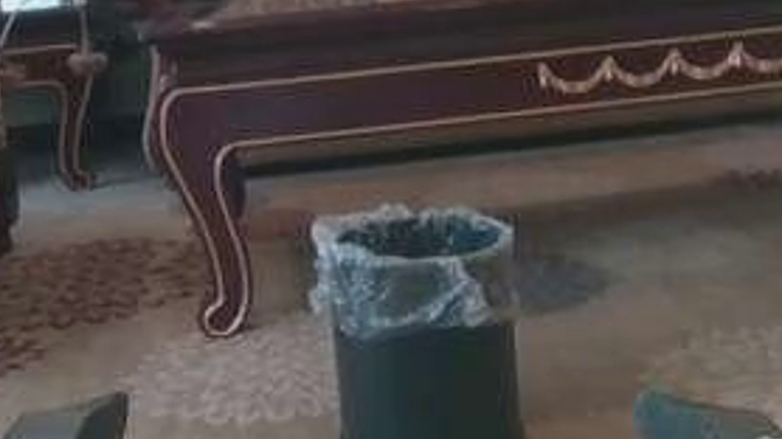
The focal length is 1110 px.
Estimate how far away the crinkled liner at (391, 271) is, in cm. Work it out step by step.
True size ≈ 22.3 cm
Opposite edges: (315, 275), (512, 267)
Size in pixels = √((512 - 315)² + (275 - 267)²) = 197 px
Depth = focal length × true size / size in pixels = 1110 × 22.3 / 197 = 125.6 cm
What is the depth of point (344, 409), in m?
1.316
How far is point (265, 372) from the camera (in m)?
1.641
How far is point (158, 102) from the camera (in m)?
1.623
